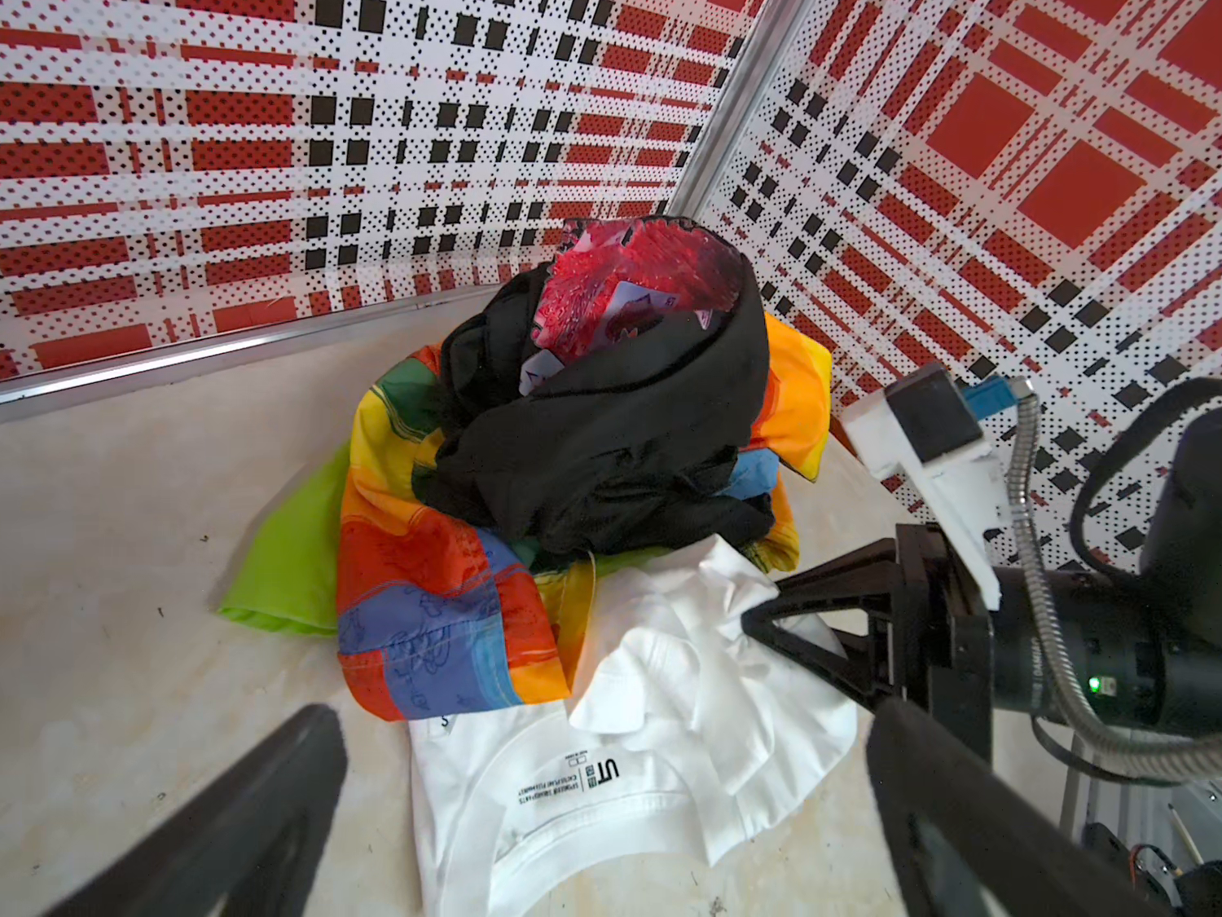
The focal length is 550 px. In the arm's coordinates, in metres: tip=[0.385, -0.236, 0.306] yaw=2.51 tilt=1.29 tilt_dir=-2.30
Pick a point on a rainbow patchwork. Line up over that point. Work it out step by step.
Rainbow patchwork: pixel (421, 615)
Spot straight below the gripper: below the picture
Offset right in the picture ≈ -0.033 m
Offset up in the picture ≈ 0.112 m
Picture right, in the arm's axes = (cos(yaw), sin(yaw)) = (cos(2.51), sin(2.51)) = (-0.807, 0.590)
Picture up, in the arm's axes = (-sin(yaw), cos(yaw)) = (-0.590, -0.807)
Move = offset right × picture right + offset up × picture up = -0.033 × (-0.807, 0.590) + 0.112 × (-0.590, -0.807) = (-0.039, -0.110) m
Goal = tip + move = (0.385, -0.236) + (-0.039, -0.110) = (0.346, -0.346) m
Distance to move = √((-0.039)² + (-0.110)²) = 0.117 m
Lined up already (within 0.02 m)? 0.117 ≥ 0.02, so no
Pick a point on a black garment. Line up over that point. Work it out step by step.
Black garment: pixel (600, 440)
Spot straight below the gripper: below the picture
Offset right in the picture ≈ 0.039 m
Offset up in the picture ≈ 0.180 m
Picture right, in the arm's axes = (cos(yaw), sin(yaw)) = (cos(2.51), sin(2.51)) = (-0.807, 0.590)
Picture up, in the arm's axes = (-sin(yaw), cos(yaw)) = (-0.590, -0.807)
Move = offset right × picture right + offset up × picture up = 0.039 × (-0.807, 0.590) + 0.180 × (-0.590, -0.807) = (-0.138, -0.122) m
Goal = tip + move = (0.385, -0.236) + (-0.138, -0.122) = (0.247, -0.358) m
Distance to move = √((-0.138)² + (-0.122)²) = 0.184 m
Lined up already (within 0.02 m)? 0.184 ≥ 0.02, so no
